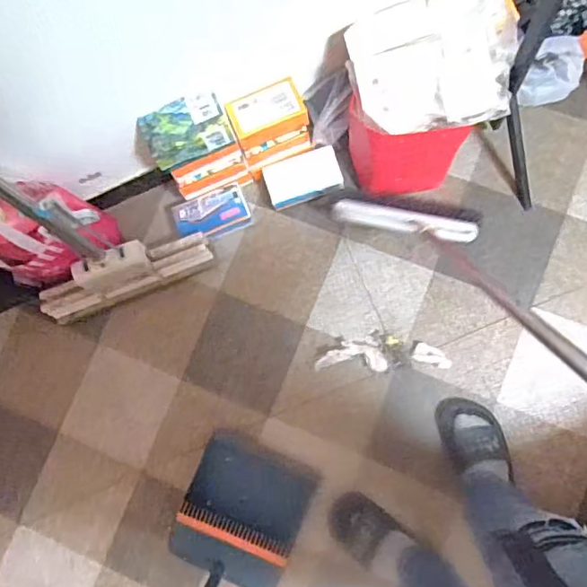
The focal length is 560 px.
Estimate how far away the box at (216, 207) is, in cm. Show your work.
Endpoints: (175, 227), (247, 202)
Physical size: about 16.4 cm
Apparent size = sqrt((247 - 175)^2 + (227 - 202)^2) = 76 px
Distance from the camera = focal length * physical size / apparent size = 560 * 16.4 / 76 = 120.8 cm
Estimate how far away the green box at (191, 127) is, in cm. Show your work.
Endpoints: (146, 147), (224, 113)
Physical size: about 15.9 cm
Apparent size = sqrt((224 - 146)^2 + (147 - 113)^2) = 85 px
Distance from the camera = focal length * physical size / apparent size = 560 * 15.9 / 85 = 104.8 cm
